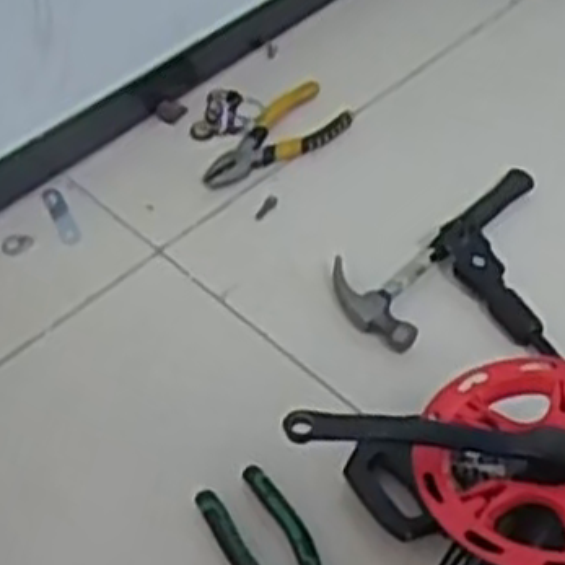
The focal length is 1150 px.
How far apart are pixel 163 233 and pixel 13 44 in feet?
0.617

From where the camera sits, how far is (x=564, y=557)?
64.4 centimetres

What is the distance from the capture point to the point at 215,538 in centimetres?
78.3

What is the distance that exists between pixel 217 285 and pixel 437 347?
0.181 m

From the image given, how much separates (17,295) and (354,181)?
309 millimetres

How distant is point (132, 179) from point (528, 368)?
39.3 cm

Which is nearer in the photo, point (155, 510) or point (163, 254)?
point (155, 510)

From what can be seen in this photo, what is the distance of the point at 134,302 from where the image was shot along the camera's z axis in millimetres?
907

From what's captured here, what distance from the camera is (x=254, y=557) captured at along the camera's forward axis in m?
0.776

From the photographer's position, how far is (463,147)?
109.6 centimetres

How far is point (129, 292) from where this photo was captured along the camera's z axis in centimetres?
91.5

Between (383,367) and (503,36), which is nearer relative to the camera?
(383,367)

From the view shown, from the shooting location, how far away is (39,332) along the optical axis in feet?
2.930

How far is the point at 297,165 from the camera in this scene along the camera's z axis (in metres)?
0.997

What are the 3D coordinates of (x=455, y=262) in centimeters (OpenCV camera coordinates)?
(14.0, -1.6, 93.3)

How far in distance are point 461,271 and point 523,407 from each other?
0.212 m

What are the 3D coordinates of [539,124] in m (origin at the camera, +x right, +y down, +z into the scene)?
(0.248, -0.153, 1.106)

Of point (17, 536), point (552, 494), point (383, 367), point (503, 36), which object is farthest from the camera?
point (503, 36)

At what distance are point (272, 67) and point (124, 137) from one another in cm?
16.0

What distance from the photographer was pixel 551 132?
1.105 m

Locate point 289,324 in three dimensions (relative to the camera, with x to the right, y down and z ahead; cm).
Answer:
(0.5, 3.3, 89.9)

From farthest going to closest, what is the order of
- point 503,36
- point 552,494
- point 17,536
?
point 503,36
point 17,536
point 552,494

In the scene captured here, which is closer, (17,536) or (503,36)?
(17,536)
